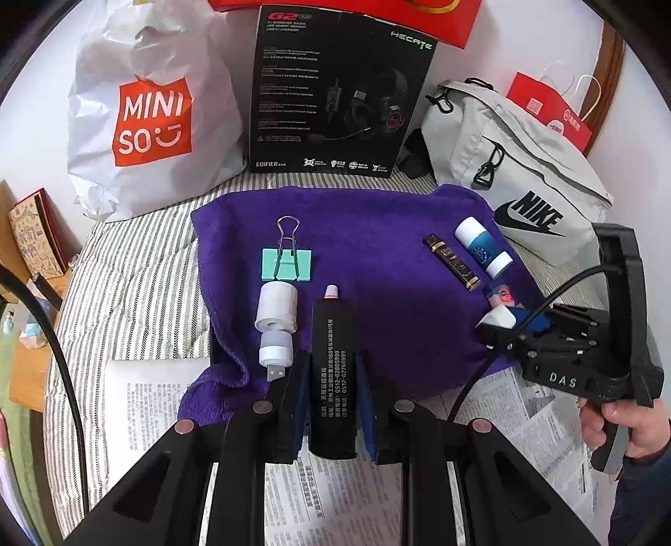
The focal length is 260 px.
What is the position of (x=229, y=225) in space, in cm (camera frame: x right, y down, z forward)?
(-9.1, -5.9, 21.3)

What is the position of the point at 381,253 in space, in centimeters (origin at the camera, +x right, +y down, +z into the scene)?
(5.1, -3.9, 25.6)

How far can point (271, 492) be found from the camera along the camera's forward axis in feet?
0.42

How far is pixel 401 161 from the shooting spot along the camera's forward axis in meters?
0.39

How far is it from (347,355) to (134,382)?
6.50 inches

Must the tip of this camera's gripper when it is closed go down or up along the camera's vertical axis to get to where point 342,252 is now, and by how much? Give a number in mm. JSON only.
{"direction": "up", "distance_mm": 73}

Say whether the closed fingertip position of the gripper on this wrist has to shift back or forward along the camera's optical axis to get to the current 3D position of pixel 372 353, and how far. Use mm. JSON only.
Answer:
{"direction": "forward", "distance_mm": 64}

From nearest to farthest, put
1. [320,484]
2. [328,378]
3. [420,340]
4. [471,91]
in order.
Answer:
1. [328,378]
2. [320,484]
3. [420,340]
4. [471,91]

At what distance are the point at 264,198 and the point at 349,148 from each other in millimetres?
155

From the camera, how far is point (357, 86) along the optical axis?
23.3 cm

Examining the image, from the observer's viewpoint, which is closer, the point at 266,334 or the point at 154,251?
the point at 266,334

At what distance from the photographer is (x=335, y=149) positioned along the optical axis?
307 millimetres

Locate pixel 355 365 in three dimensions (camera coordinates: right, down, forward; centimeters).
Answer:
(1.1, 3.4, 11.4)

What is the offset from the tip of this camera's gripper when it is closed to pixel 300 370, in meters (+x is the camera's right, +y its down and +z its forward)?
(-0.013, -0.003, -0.028)

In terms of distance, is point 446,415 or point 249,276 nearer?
point 446,415

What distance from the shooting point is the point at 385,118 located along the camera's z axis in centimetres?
27.5

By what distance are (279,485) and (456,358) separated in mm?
174

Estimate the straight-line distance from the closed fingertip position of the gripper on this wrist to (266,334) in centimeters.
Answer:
5.8

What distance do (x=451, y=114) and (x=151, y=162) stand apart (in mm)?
389

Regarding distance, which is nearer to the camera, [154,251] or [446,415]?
[446,415]

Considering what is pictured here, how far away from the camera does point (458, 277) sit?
252 mm

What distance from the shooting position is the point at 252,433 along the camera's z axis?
0.07 metres

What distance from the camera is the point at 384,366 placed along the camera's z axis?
18.9 centimetres

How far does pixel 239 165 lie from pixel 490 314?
334 millimetres

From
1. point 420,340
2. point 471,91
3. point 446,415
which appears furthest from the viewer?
point 471,91

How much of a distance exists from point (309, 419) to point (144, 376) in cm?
14.1

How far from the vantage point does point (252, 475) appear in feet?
0.17
